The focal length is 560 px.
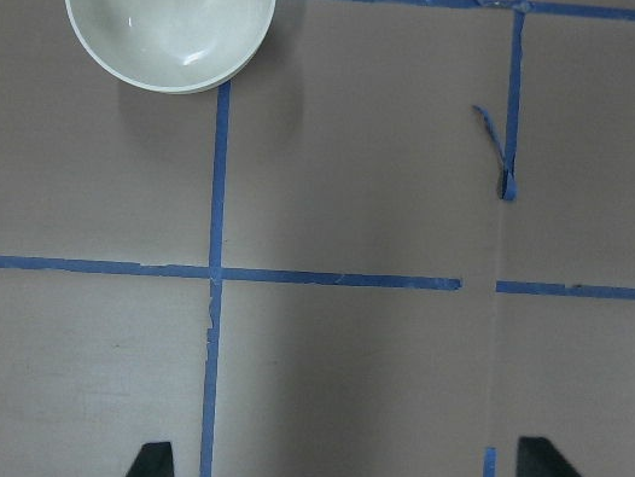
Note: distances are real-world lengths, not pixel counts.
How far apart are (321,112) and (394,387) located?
23.9 centimetres

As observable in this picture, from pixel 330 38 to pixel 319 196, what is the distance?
13.3 cm

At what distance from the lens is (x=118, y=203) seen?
1.509 ft

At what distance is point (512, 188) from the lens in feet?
1.56

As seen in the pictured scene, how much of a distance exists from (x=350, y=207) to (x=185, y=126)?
15.4cm

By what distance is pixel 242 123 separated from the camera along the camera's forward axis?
46.6 centimetres

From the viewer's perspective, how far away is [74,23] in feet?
1.29

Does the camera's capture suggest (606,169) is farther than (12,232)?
Yes

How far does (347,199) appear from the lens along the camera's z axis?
0.47 m

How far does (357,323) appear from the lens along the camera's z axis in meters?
0.47

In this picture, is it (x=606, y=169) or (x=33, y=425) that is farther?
(x=606, y=169)

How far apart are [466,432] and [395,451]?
0.06 metres

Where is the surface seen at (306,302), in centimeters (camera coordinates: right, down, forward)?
(-1.0, 5.4, 46.9)

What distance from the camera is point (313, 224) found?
0.47 metres

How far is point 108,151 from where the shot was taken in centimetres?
46.0

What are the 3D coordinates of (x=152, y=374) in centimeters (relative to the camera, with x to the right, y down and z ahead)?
(-13.8, 11.4, 46.1)

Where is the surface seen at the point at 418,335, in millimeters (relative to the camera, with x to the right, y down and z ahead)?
(85, 82, 473)

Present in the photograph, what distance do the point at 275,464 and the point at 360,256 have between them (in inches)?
7.43

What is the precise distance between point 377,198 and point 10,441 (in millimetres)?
367

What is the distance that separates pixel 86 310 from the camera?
0.46 metres
